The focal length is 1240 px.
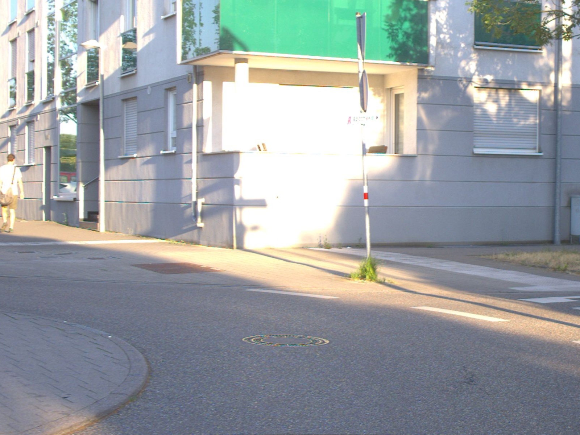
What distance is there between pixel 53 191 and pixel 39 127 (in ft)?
10.3

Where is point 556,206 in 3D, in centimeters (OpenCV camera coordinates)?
(556, -23, 2582)

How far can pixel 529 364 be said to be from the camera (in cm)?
1087

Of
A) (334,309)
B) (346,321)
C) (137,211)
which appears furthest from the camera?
(137,211)

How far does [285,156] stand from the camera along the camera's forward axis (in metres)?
24.7

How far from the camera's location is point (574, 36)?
20994mm

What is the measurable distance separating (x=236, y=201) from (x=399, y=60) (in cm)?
408

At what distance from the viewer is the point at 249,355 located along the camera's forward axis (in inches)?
428

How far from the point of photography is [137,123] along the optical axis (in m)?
29.4

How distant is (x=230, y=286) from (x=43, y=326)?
5373 millimetres

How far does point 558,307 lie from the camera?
15357 mm

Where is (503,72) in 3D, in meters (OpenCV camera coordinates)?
(4.33, -2.92, 25.14)

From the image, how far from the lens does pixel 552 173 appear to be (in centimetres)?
2570

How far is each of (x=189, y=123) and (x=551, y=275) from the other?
901 cm

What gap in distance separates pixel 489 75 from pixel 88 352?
51.7 ft

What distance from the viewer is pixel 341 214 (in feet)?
77.1

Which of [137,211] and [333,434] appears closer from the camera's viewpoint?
[333,434]

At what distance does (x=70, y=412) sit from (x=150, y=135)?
1998 cm

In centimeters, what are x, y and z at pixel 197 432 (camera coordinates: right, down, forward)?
(-57, 133, 774)

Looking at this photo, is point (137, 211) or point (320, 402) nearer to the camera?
point (320, 402)

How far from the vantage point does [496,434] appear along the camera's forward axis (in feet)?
25.5

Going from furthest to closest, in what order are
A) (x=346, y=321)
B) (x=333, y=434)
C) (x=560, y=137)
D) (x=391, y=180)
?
(x=560, y=137) → (x=391, y=180) → (x=346, y=321) → (x=333, y=434)

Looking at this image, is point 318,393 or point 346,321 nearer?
point 318,393
